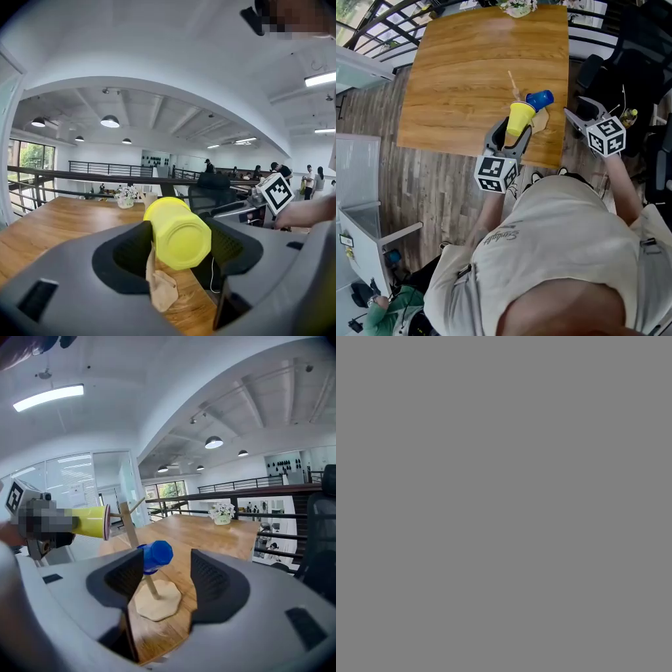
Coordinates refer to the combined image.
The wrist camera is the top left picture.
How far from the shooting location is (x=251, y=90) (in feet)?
4.95

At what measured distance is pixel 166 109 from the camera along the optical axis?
406.2 centimetres

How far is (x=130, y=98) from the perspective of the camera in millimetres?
3437

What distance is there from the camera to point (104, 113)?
4337 mm

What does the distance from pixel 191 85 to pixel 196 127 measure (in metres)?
4.26

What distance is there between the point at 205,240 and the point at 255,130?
2.62 m

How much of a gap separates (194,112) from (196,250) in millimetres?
4382

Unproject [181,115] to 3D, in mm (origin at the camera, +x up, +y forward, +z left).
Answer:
(2539, 4373, -615)

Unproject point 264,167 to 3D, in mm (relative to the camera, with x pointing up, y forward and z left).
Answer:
(24, 3571, -4712)

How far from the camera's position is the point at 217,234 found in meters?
0.08

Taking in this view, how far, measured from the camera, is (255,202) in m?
0.17

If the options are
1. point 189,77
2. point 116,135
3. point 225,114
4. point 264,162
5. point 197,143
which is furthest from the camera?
point 197,143

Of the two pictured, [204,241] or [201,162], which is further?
[201,162]

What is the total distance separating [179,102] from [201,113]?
103.7cm

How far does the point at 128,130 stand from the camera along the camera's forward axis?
5.88 meters

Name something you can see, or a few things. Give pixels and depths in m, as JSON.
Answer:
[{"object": "yellow cup", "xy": [176, 236], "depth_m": 0.087}]

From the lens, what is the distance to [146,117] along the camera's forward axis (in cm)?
495.2
